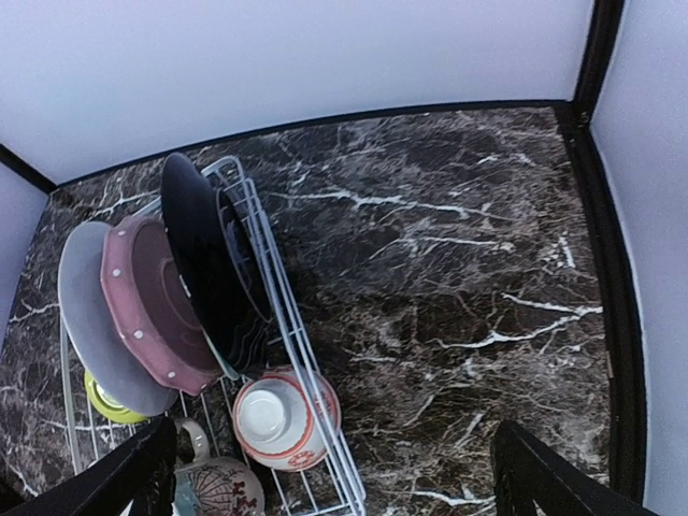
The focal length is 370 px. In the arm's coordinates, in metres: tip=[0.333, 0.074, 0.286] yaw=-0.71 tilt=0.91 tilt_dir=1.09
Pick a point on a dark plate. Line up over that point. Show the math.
Dark plate: pixel (213, 255)
Spot straight below the gripper: (413, 423)
Offset right in the image ≈ -0.129 m
Offset up in the image ≈ 0.125 m
Image right, in the arm's axes = (cos(yaw), sin(yaw)) = (cos(-0.71), sin(-0.71)) = (0.758, -0.652)
Image up, in the arm's axes = (-sin(yaw), cos(yaw)) = (0.652, 0.758)
Move = offset right · image right + offset up · image up = -0.129 · (0.758, -0.652) + 0.125 · (0.652, 0.758) = (-0.016, 0.179) m
Goal = tip + move = (0.333, 0.074) + (-0.016, 0.179) = (0.317, 0.253) m
Length of the move = √((-0.016)² + 0.179²) = 0.180 m
Lined up already (within 0.02 m)? 0.180 ≥ 0.02, so no
